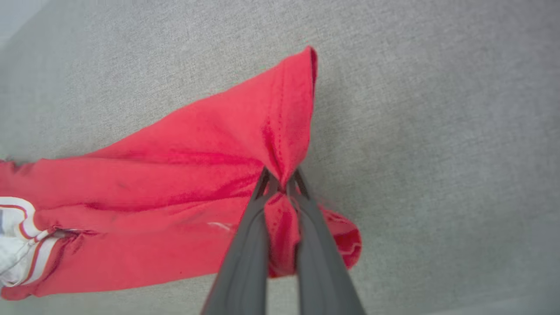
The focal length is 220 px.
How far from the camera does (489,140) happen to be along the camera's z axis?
0.409ft

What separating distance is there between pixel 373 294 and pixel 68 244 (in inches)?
11.37

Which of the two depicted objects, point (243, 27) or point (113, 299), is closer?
point (243, 27)

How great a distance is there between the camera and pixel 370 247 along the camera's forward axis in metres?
0.143

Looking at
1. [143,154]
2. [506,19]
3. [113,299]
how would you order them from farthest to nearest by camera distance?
[113,299] → [143,154] → [506,19]

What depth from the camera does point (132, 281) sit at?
19.4cm

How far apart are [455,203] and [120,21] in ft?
1.124

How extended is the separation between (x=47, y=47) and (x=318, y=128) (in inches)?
15.18

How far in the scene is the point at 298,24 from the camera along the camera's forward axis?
0.160 m

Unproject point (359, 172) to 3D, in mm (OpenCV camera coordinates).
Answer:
(55, 12, 144)

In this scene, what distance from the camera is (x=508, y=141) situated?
0.122 m

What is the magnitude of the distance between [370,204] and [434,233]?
0.042m

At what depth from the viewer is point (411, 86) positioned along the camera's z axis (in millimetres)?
137

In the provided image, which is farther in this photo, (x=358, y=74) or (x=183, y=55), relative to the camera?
(x=183, y=55)

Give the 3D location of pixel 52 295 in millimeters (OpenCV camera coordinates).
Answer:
(-270, 169, 234)

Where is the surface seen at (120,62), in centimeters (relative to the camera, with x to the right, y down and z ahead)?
(-16.1, -9.3, 21.1)

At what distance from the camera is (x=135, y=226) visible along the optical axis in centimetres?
17.2

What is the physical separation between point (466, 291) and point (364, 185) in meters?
0.091

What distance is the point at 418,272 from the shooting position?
13.5 cm

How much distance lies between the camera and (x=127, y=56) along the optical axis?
209 mm

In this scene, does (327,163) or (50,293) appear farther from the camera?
(50,293)

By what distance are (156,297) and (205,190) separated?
0.123 metres

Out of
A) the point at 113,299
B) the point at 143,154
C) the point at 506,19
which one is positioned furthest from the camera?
the point at 113,299
